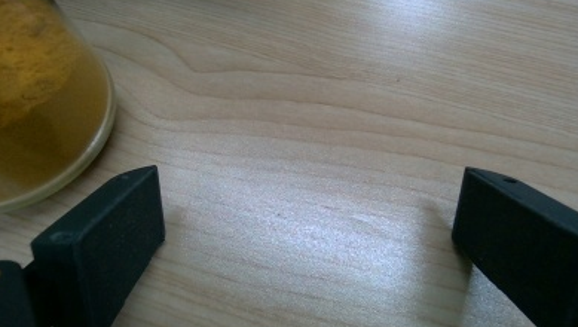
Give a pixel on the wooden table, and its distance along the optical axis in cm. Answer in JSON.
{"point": [381, 81], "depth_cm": 13.0}

